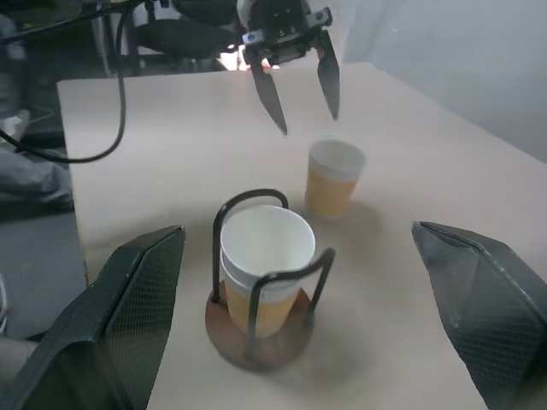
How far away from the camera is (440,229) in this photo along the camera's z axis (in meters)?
0.089

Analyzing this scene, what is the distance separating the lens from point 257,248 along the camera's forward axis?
0.825ft

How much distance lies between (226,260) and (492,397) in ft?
0.624

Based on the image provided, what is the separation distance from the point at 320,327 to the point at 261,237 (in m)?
0.122

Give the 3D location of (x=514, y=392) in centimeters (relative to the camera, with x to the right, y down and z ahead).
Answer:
(4.7, 3.6, 6.4)

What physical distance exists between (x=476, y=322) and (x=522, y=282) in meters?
0.014

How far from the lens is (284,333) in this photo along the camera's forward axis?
0.990 ft

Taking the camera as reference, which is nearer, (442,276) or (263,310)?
(442,276)

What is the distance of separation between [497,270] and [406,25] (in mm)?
952

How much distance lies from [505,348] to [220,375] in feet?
0.840

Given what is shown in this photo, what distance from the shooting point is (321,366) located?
0.293m

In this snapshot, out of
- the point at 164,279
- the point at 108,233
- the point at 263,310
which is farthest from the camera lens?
the point at 108,233

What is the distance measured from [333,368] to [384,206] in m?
0.249

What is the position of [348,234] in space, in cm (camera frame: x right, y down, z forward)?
(9.9, 3.7, 42.2)

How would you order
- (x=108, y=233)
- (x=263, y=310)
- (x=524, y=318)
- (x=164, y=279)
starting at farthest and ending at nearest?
(x=108, y=233), (x=263, y=310), (x=164, y=279), (x=524, y=318)

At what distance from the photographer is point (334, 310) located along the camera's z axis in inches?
13.14

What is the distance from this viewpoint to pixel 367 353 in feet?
1.003

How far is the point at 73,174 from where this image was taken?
1.473 feet

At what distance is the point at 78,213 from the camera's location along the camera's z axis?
0.400m

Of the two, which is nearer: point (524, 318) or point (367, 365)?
point (524, 318)

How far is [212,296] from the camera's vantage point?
1.047 ft

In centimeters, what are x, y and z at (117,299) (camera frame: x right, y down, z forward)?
(-2.9, 1.8, 6.4)

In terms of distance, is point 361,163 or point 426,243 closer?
point 426,243
